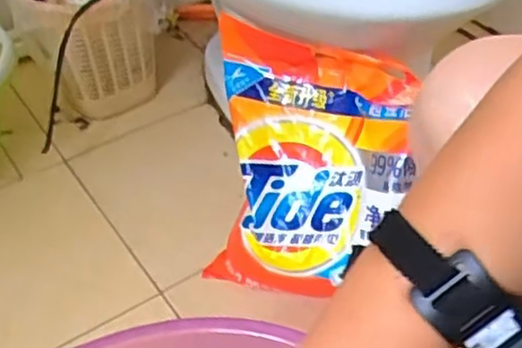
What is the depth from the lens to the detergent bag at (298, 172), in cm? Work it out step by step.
Opposite edges: (311, 44), (313, 297)
Physical size across the view ≈ 28.0 cm
Size in pixels = √((313 - 311)² + (297 - 44)²) = 253 px
Focal length ≈ 680 px
Distance from the camera = focal length × physical size / size in pixels = 680 × 28.0 / 253 = 75.3 cm
